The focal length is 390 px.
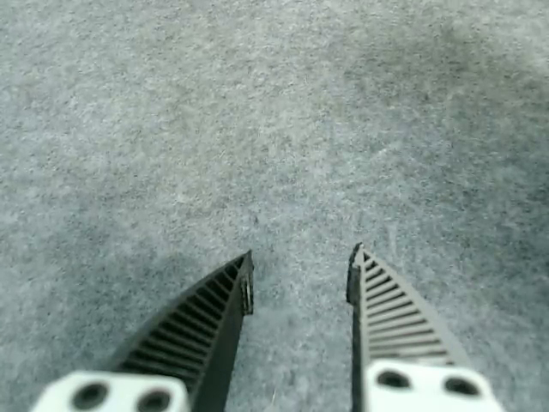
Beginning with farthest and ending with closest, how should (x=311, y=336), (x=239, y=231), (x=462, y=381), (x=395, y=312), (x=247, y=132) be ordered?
(x=247, y=132) > (x=239, y=231) > (x=311, y=336) > (x=395, y=312) > (x=462, y=381)

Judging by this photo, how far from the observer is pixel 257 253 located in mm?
187

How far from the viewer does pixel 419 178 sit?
19.5 centimetres

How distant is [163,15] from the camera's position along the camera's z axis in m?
0.30

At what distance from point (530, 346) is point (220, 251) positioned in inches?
5.40

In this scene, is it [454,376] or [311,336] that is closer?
[454,376]

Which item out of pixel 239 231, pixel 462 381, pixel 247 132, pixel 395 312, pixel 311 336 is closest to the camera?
pixel 462 381

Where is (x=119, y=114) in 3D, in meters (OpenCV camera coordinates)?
(-0.099, -0.058, 0.249)

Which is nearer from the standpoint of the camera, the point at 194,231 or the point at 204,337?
the point at 204,337

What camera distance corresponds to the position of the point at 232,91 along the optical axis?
9.62 inches

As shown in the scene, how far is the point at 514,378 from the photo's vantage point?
0.15 metres

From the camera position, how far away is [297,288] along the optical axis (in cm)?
17.6

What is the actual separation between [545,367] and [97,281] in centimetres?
19.9

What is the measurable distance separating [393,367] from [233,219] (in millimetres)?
131

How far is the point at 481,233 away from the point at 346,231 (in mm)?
60

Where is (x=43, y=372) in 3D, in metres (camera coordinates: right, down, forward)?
(-0.104, 0.076, 0.175)

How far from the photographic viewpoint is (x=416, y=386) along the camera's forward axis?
0.244 ft

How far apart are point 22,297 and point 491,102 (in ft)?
0.87

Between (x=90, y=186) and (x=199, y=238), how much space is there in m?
0.08

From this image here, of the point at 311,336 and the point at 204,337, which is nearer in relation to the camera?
the point at 204,337

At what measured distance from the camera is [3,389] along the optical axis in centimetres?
17.3

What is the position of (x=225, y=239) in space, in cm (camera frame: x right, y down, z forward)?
(-2.4, 1.7, 19.4)

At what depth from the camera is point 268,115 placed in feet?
0.76
